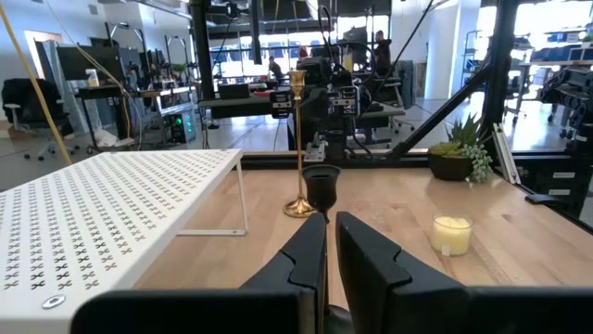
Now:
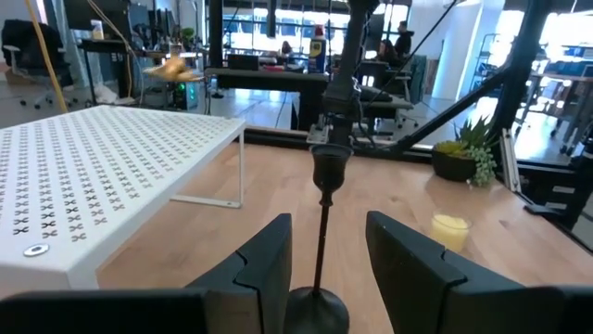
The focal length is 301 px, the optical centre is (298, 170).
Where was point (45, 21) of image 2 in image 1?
[42, 76]
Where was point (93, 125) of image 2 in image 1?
[96, 174]
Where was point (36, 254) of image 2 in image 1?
[54, 305]
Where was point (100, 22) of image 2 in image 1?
[94, 70]
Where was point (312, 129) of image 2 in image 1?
[309, 147]
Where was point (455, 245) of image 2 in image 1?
[458, 245]
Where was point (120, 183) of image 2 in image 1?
[126, 227]
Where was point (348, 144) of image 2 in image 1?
[344, 158]
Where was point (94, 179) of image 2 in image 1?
[101, 227]
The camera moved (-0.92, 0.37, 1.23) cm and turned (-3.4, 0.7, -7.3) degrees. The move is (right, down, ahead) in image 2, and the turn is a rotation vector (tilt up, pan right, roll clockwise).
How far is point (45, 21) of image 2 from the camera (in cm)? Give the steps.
Match in image 1: (42, 76)
Lens distortion: small
Without the rotation = (42, 76) rotated by (3.4, -0.7, 7.3) degrees = (45, 21)
Parallax in x = 45 − 45 = 0 px, too small to triangulate
Depth ≈ 329.9 cm
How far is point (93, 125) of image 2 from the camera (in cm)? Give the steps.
Match in image 1: (96, 174)
Lens distortion: small
Without the rotation = (96, 174) rotated by (3.4, -0.7, 7.3) degrees = (92, 130)
Parallax in y = 130 − 125 = 5 px, too small to triangulate
Depth ≈ 34.1 cm
